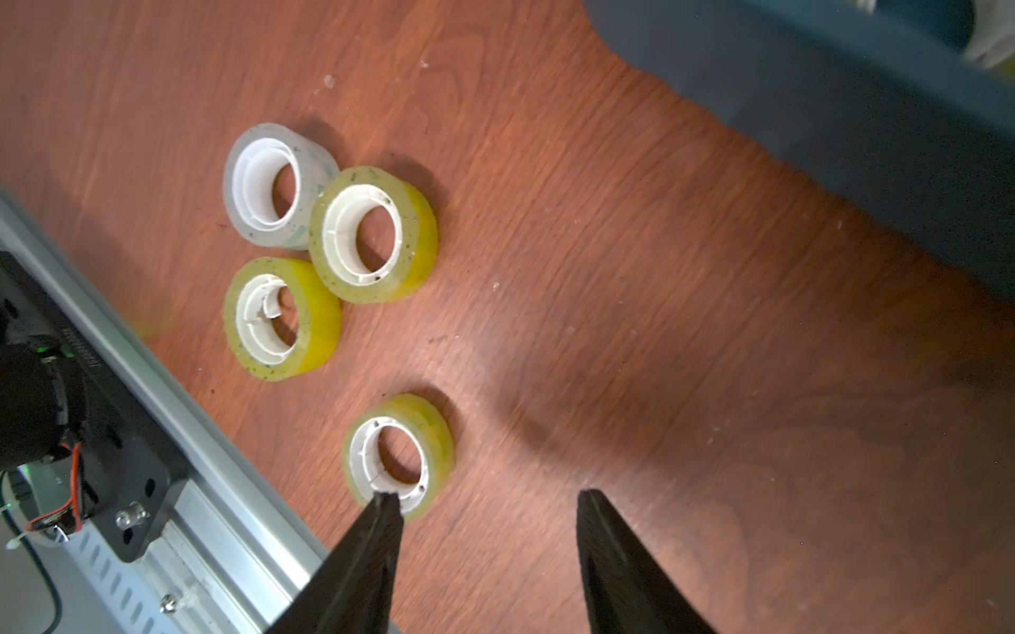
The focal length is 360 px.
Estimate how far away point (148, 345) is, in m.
0.196
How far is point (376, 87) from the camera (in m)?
0.147
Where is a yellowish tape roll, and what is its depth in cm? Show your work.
Position in the image: (365, 188)
Endpoints: (309, 234), (437, 234)
Apparent size = 437 - 309 = 128 px
Actual size: about 5.0 cm
Depth = focal length * actual size / apparent size = 360 * 5.0 / 128 = 14.1 cm
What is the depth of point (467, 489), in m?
0.144
